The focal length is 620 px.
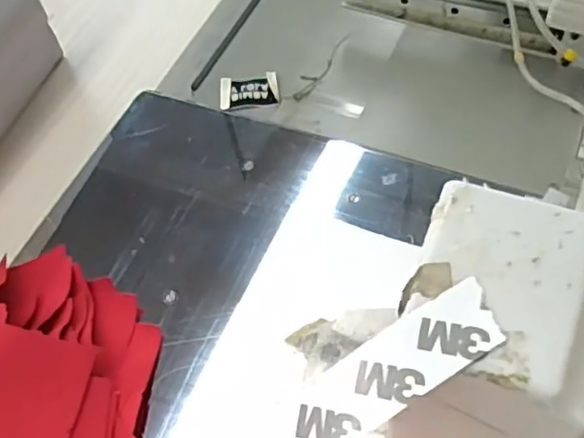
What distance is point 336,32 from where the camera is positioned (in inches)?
21.90

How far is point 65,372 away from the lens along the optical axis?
1.189ft

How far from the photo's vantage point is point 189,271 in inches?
17.05

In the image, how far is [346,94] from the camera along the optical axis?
1.686 feet

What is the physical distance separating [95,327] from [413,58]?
0.329 m

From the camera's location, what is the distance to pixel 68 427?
348 mm

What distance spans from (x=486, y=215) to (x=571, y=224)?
18mm

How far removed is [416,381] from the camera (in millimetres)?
125

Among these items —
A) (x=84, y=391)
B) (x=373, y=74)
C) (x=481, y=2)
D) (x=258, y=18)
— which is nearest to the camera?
(x=84, y=391)

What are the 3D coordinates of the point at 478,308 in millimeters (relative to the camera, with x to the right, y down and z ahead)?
(39, 19, 130)

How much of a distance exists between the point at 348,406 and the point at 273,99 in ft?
1.384

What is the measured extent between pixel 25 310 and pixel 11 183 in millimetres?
170

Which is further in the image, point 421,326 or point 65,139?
point 65,139

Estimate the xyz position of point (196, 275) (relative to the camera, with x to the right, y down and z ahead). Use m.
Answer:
(-0.066, 0.039, 0.431)

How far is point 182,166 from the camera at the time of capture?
1.583 ft

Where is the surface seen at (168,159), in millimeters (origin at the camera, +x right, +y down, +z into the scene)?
(-96, -46, 486)

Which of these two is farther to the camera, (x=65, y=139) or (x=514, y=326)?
(x=65, y=139)

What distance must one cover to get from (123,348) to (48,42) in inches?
12.95

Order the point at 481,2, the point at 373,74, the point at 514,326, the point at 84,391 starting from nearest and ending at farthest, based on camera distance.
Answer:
1. the point at 514,326
2. the point at 84,391
3. the point at 481,2
4. the point at 373,74

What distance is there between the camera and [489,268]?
0.134 metres

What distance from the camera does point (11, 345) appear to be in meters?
0.357

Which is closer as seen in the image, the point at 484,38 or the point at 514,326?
the point at 514,326

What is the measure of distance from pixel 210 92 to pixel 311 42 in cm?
10.1
